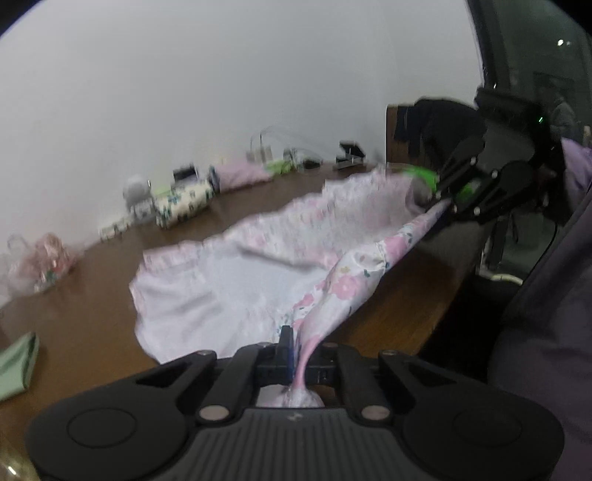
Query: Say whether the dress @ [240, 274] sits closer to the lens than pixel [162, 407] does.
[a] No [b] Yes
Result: a
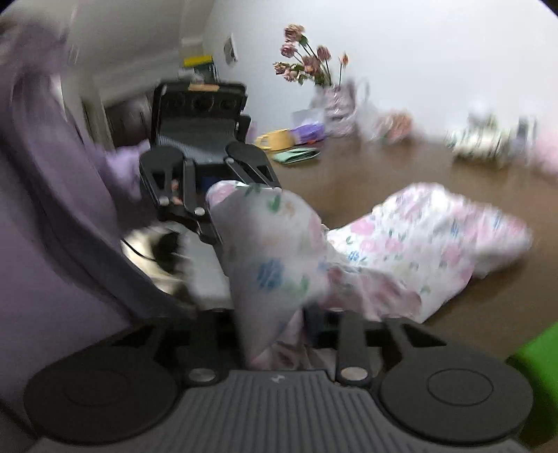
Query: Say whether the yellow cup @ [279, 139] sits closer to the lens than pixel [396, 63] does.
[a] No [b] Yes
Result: a
